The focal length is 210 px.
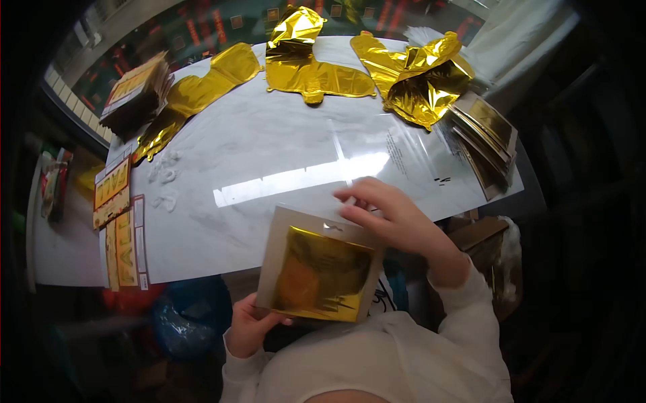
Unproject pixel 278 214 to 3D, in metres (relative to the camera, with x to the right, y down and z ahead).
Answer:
(-0.076, 0.000, 0.304)

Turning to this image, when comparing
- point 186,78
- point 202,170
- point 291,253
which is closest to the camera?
point 291,253

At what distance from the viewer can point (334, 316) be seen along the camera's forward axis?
0.309 meters

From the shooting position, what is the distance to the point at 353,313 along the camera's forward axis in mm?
315

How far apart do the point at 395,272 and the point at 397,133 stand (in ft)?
1.489

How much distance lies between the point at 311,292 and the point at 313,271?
35 millimetres

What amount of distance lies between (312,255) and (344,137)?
227mm

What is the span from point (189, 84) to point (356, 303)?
2.123 feet

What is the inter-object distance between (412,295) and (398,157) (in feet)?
1.586

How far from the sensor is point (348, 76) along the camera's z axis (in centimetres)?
42.2

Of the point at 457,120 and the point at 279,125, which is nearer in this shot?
the point at 279,125

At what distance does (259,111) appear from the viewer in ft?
1.220

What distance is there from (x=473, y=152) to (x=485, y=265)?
629mm

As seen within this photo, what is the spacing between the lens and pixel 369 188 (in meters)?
0.270

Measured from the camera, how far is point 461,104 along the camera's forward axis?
41.8 centimetres

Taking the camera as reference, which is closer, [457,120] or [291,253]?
[291,253]

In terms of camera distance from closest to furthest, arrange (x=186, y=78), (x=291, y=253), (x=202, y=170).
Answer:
(x=291, y=253) < (x=202, y=170) < (x=186, y=78)

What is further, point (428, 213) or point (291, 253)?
point (428, 213)

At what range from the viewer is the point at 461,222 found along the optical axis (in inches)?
38.45

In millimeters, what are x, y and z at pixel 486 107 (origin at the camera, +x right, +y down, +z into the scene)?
(447, -305, 405)

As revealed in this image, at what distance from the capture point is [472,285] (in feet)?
0.844

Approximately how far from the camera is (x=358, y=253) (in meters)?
0.322

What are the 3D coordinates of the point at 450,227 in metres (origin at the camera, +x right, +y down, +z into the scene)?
(0.655, 0.073, 0.992)
